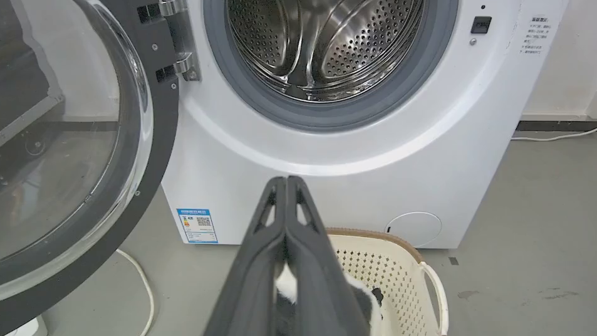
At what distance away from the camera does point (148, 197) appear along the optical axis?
1.406 ft

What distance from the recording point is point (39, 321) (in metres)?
0.548

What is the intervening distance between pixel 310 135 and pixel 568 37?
0.927 meters

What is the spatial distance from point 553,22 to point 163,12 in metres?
0.495

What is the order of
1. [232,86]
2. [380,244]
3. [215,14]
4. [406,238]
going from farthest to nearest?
[406,238] → [380,244] → [232,86] → [215,14]

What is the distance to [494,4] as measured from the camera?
386mm

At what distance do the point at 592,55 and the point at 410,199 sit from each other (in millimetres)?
877

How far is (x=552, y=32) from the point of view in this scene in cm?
38.5

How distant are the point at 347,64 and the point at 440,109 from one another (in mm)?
356

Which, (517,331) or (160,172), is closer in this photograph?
(160,172)

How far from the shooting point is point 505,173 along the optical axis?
897 millimetres

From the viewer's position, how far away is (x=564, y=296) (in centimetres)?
59.4

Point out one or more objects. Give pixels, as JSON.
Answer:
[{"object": "door", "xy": [22, 138]}]

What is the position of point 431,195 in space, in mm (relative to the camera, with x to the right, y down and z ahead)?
(244, 52, 563)

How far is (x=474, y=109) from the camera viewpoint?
454 millimetres

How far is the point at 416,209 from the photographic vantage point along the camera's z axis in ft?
1.920

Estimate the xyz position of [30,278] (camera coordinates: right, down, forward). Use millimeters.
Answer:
(-227, 93, 246)

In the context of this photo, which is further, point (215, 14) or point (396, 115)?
point (396, 115)
